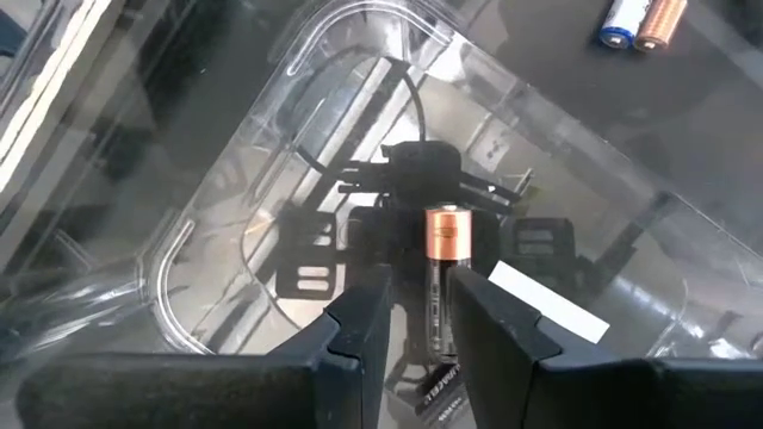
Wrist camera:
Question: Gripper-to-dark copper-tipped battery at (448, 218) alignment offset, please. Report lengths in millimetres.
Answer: Right: 9 mm, then up: 15 mm.

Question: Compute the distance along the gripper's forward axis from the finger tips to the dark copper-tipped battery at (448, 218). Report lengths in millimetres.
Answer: About 14 mm.

